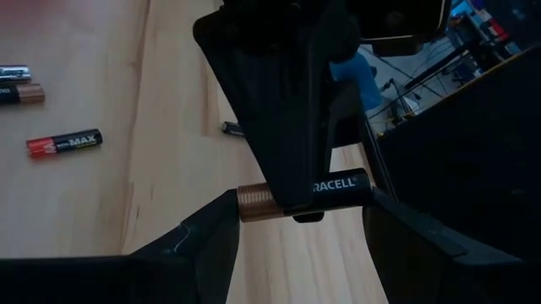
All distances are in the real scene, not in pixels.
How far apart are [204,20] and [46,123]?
0.661 feet

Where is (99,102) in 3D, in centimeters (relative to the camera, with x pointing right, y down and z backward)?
(-16.6, -5.0, -26.0)

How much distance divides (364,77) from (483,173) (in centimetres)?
108.7

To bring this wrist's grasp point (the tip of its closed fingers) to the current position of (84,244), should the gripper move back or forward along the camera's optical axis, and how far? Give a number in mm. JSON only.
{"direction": "forward", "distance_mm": 94}

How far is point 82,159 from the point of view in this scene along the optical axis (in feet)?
0.751

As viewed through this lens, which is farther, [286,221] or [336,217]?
[336,217]

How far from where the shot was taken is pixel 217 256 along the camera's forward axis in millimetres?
75

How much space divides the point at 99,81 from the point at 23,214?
139 mm

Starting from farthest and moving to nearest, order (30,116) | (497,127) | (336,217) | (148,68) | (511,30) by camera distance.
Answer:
(511,30) → (497,127) → (336,217) → (148,68) → (30,116)

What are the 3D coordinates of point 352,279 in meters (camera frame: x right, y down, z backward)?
(0.101, 0.159, -0.343)

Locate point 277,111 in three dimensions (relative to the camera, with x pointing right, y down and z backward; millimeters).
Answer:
(2, -15, -98)

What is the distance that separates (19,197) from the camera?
0.638 feet

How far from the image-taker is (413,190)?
5.012 feet

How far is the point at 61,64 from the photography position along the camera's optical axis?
25.5 cm

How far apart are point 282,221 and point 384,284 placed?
241 millimetres

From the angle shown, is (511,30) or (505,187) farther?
(511,30)

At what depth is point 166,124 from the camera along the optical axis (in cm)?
29.1

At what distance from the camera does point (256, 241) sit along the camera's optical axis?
0.290m

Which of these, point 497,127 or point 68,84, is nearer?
point 68,84

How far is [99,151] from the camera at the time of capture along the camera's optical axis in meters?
0.240

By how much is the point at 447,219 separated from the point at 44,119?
5.204 feet

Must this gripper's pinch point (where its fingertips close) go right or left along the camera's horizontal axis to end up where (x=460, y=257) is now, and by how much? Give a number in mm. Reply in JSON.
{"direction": "right", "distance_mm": 29}

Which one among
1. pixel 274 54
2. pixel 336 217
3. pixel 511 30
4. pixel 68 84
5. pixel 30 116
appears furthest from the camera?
pixel 511 30

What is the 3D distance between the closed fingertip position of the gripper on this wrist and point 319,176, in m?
0.015

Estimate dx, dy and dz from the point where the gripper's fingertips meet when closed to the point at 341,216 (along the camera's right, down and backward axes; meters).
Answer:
(0.085, 0.069, -0.276)

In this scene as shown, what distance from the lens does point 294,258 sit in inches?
12.11

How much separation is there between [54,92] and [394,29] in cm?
27.6
